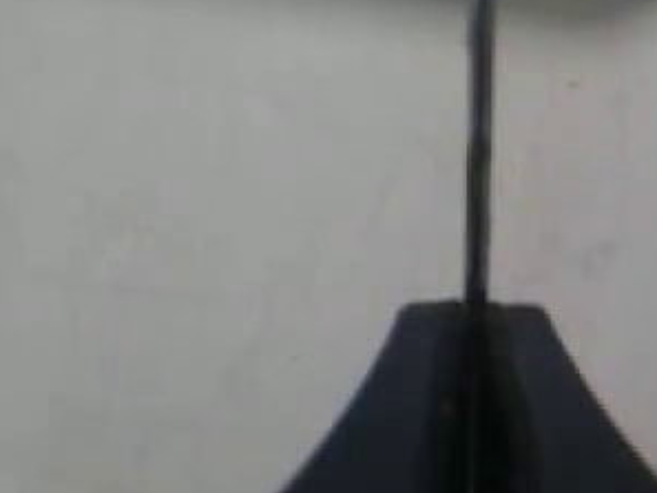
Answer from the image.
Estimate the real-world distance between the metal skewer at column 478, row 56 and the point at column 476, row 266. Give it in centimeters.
4.2
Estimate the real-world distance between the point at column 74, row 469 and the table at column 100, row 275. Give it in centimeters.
4.0
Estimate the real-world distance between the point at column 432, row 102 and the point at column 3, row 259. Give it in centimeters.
8.8
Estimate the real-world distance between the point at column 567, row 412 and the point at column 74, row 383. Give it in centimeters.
15.4
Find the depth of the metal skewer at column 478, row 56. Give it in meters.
0.205
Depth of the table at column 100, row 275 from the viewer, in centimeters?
22.3
